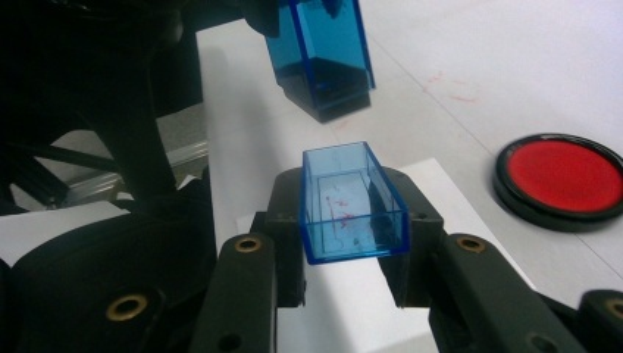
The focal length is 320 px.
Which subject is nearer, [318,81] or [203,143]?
[318,81]

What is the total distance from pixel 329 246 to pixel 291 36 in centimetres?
6.7

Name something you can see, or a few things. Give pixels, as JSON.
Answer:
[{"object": "clear blue cap", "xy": [353, 200]}]

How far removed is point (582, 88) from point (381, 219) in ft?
0.887

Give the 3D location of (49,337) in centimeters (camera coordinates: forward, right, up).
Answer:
(17.7, -14.6, -9.0)

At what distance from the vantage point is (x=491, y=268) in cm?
6.4

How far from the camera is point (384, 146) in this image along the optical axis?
243mm

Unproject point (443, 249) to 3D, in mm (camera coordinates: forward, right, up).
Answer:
(72, 30, -17)

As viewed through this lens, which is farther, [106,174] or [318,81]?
[106,174]

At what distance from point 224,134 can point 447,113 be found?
0.191 metres

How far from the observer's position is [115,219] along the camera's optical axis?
0.240 metres

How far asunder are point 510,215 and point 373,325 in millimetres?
104

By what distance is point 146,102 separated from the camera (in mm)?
394

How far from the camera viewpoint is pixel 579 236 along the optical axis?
0.172m

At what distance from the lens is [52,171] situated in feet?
4.388

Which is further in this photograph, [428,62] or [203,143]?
[203,143]

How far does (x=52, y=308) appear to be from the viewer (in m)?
0.187

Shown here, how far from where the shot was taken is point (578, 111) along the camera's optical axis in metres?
0.232
